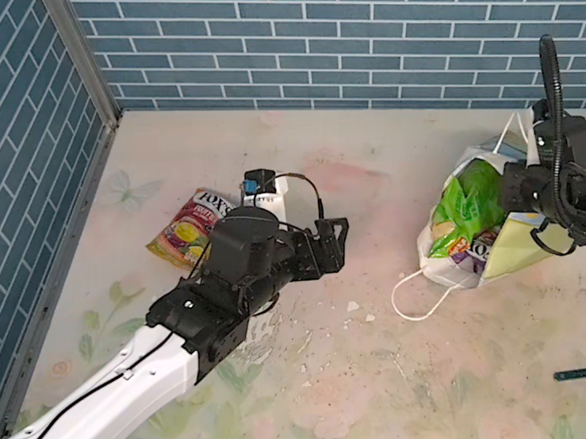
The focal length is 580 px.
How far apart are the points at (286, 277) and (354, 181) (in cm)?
45.4
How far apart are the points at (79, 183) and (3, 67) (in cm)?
31.9
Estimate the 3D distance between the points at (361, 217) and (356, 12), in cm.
38.5
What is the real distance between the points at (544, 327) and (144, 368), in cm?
64.3
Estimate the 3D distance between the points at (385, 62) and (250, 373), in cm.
63.9
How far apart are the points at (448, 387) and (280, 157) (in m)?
0.549
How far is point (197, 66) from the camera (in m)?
1.200
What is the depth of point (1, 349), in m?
0.910
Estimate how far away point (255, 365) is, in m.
0.894
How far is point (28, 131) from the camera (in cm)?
99.2
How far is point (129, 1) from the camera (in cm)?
108.8
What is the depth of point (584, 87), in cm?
123.4
